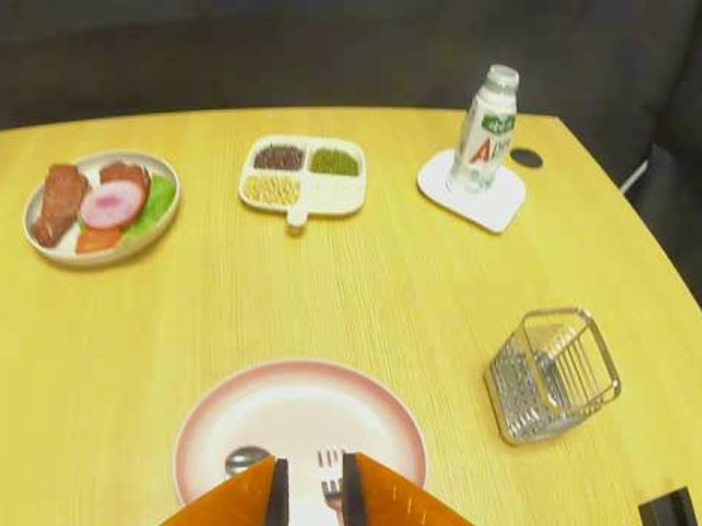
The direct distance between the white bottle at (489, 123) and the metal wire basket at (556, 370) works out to 13 in.
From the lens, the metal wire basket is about 17 in away.
